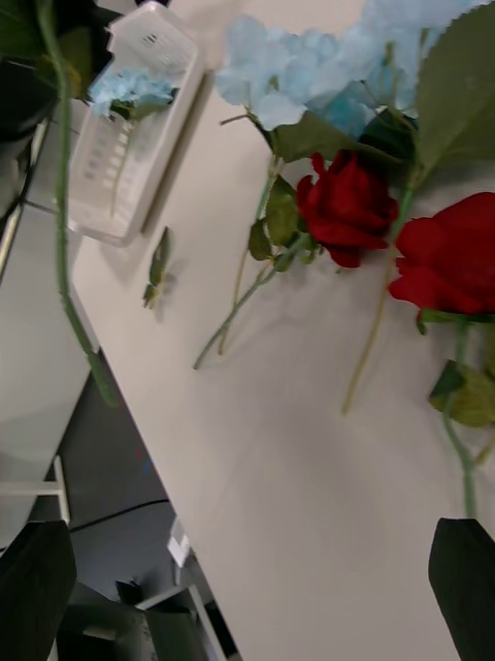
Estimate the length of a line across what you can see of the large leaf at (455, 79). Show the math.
Physical size ≈ 8.1 cm
Edges: (455, 21), (455, 161)
Size in pixels = 161 − 21 = 140 px
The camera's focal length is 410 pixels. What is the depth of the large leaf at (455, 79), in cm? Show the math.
Depth = focal length × physical size / size in pixels = 410 × 8.1 / 140 = 23.7 cm
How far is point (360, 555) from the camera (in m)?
0.29
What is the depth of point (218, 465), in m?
0.43
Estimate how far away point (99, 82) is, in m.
0.61
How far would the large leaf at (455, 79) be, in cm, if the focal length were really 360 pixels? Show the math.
Depth = focal length × physical size / size in pixels = 360 × 8.1 / 140 = 20.8 cm
